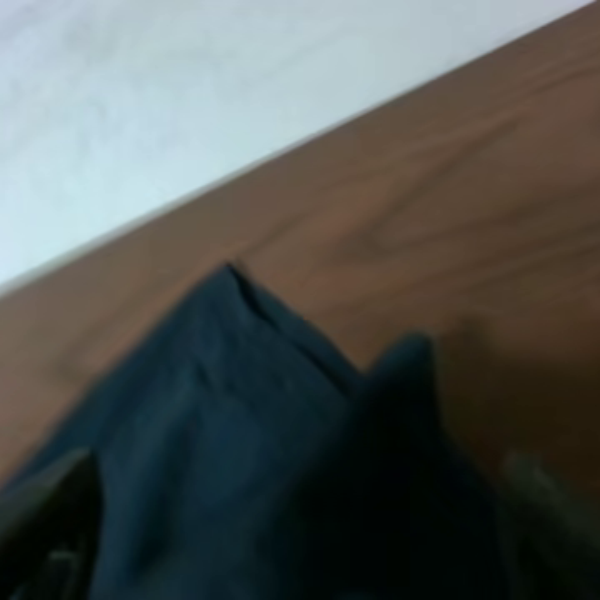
The forward distance from the fingertips along the gripper's pointing direction to the navy garment near [294, 490] is 86 millimetres.
Centering the tool tip on the navy garment near [294, 490] calls for a sideways translation of 2 millimetres to the left.
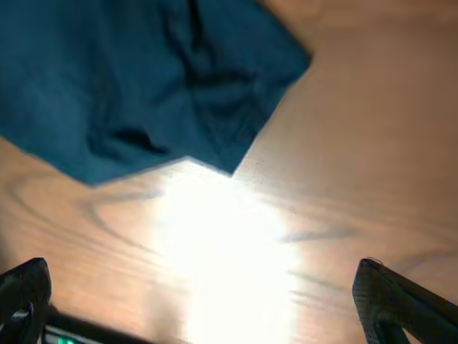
The forward distance from the fingertips along the gripper's pointing direction to the navy garment near [121, 85] is 241 millimetres.
Centering the tool tip on the navy garment near [121, 85] calls for a sideways translation of 80 millimetres to the left.
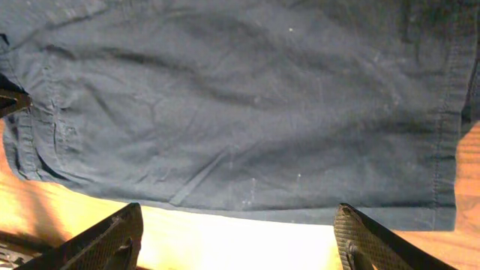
The forward distance from the fingertips along the gripper's pointing direction to the garment near [245, 109] is 156 millimetres.
Centering the tool tip on the garment near [245, 109] calls for a sideways translation of 7 millimetres to the right.
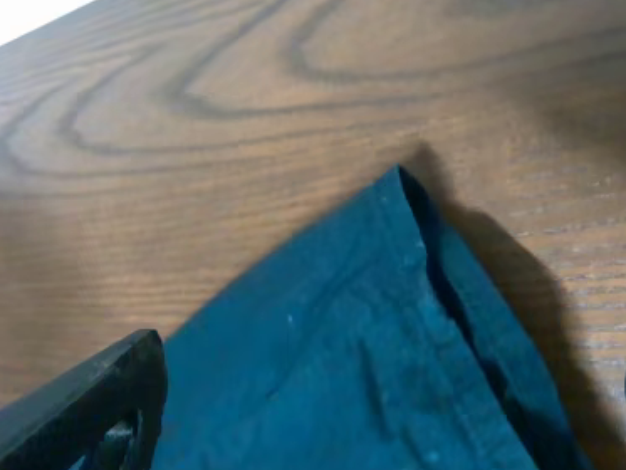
The forward distance from the fingertips along the gripper's pointing direction to the navy garment near [359, 373] is 110 millimetres.
Centering the tool tip on the navy garment near [359, 373] calls for a sideways translation of 16 millimetres to the left.
